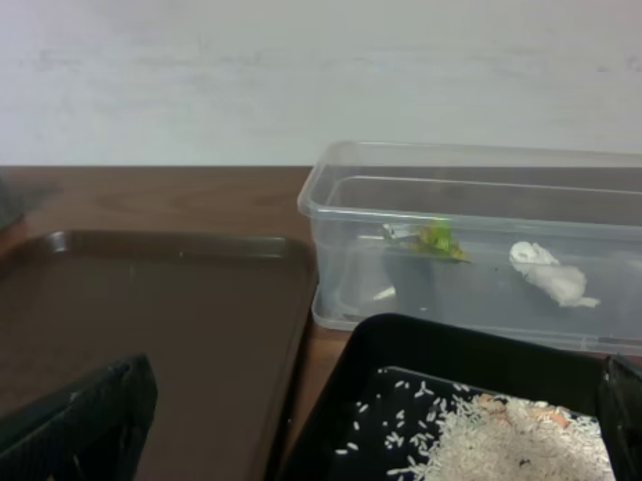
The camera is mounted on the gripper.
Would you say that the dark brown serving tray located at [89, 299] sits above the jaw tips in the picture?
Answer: yes
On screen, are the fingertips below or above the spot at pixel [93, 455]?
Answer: above
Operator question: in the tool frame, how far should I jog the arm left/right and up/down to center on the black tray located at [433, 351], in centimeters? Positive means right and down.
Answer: [4.1, 12.5]
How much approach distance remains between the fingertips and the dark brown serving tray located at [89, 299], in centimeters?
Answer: 24.2
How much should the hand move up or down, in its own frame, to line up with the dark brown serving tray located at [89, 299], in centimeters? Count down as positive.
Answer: 13.7
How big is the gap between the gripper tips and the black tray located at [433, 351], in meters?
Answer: 0.211
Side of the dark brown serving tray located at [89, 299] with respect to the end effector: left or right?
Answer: left
